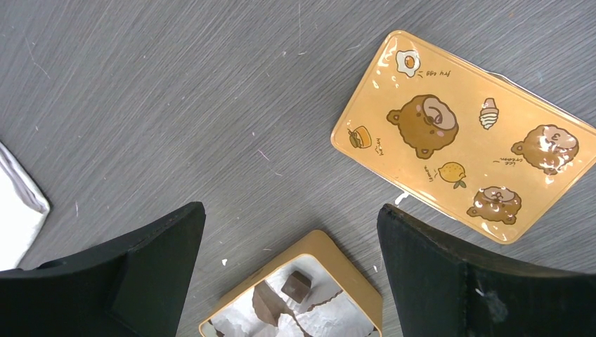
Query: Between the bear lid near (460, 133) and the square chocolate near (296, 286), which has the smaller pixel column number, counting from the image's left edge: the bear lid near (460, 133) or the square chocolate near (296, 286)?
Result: the square chocolate
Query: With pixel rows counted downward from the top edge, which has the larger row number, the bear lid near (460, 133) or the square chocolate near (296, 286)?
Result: the square chocolate
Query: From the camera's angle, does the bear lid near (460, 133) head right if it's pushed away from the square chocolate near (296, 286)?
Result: yes
